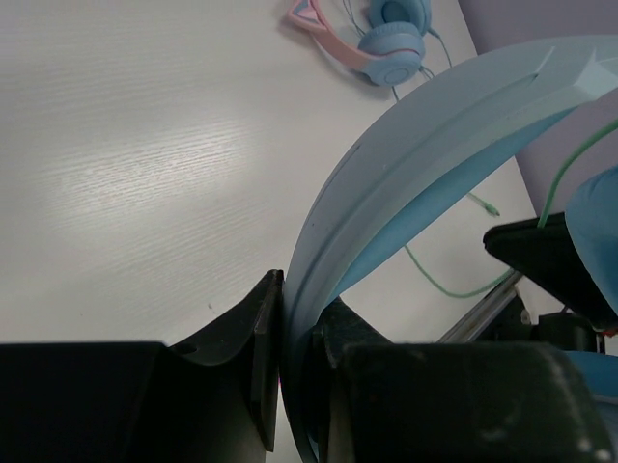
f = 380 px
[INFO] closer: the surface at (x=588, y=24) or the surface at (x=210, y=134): surface at (x=210, y=134)
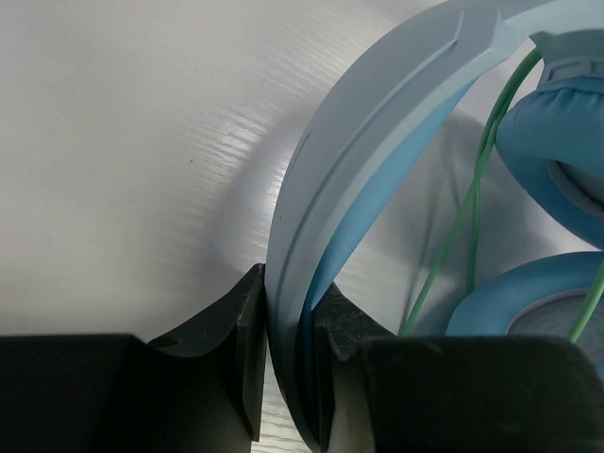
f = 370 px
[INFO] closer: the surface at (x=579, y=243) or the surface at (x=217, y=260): surface at (x=217, y=260)
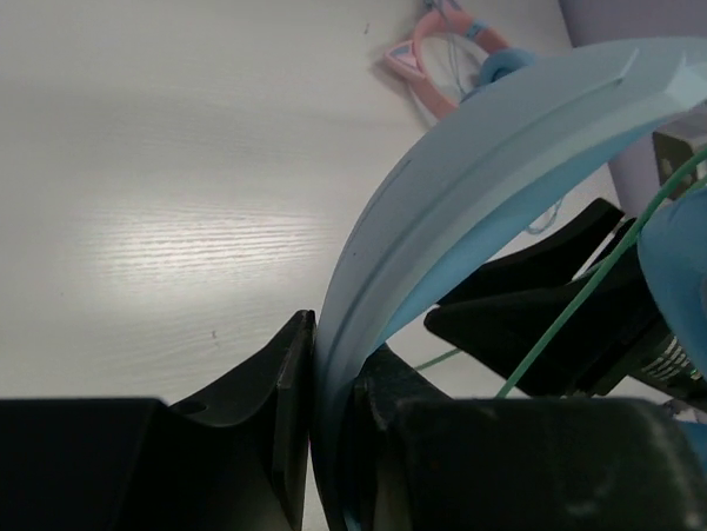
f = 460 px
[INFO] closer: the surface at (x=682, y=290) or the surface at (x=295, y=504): surface at (x=295, y=504)
